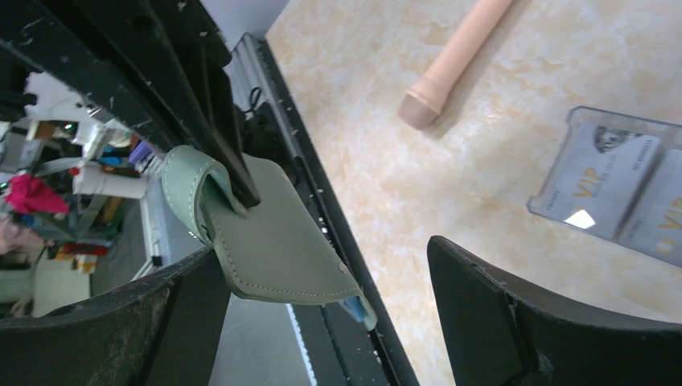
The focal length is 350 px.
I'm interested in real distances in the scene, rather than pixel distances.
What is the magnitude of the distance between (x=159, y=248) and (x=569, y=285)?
2.886ft

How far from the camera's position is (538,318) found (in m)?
0.070

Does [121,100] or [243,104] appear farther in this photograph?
[243,104]

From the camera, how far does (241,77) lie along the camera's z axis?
74.6 cm

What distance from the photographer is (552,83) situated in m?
0.350

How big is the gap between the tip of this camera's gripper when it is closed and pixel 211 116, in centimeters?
7.7

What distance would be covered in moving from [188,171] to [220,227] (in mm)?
25

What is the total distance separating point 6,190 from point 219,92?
298.8cm

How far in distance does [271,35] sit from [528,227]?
1.971 ft

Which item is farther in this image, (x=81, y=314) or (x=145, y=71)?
(x=145, y=71)

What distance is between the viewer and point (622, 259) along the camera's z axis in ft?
0.971

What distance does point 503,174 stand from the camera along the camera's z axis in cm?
36.9

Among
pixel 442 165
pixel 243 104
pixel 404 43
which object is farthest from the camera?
pixel 243 104

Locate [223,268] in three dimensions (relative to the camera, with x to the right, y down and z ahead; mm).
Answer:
(-40, 24, 116)

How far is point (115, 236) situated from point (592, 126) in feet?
13.147

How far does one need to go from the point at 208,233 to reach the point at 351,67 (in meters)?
0.472

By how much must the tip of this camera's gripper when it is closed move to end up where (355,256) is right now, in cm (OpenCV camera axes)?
(2.4, 6.5, 33.6)

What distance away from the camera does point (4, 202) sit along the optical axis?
239.4 centimetres

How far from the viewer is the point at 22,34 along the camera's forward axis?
110 millimetres

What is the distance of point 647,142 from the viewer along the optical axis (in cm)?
26.8

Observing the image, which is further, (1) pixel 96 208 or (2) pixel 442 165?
(1) pixel 96 208

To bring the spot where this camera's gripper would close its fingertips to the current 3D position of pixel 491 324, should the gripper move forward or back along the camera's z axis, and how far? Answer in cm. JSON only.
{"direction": "back", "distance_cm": 5.9}

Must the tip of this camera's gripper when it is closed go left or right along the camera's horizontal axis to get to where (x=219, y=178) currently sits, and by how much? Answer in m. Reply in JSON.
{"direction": "left", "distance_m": 0.044}

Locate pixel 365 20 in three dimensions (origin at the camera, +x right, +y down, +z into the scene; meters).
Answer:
(0.037, -0.270, 0.534)

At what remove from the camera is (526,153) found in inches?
14.07

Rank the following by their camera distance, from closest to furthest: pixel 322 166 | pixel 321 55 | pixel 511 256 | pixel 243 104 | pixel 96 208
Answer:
pixel 511 256 → pixel 322 166 → pixel 321 55 → pixel 243 104 → pixel 96 208

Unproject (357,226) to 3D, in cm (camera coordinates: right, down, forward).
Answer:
(2.3, 4.3, 48.8)
